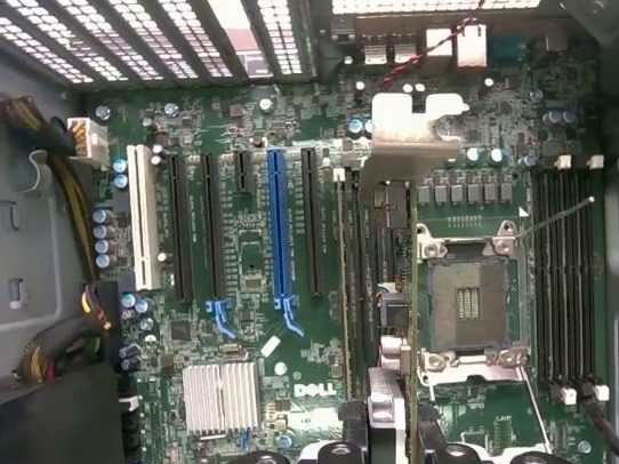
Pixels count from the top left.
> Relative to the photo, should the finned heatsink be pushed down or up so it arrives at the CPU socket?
Up.
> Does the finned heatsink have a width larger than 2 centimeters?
Yes.
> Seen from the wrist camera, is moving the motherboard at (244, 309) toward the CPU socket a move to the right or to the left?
Right.
